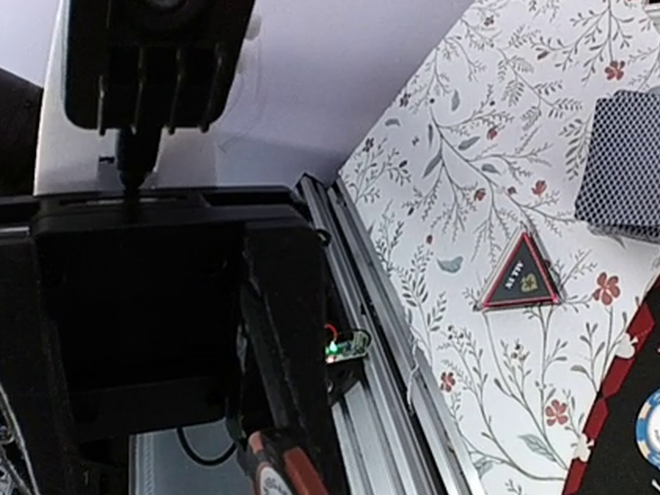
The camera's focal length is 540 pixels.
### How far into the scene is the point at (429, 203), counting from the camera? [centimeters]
About 45.1 centimeters from the camera.

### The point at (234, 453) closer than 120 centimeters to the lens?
Yes

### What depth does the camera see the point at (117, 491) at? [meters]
Roughly 3.074 meters.

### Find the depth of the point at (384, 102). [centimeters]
63.9 centimeters from the camera.

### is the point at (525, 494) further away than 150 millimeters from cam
Yes

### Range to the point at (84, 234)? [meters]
Around 0.114 meters.

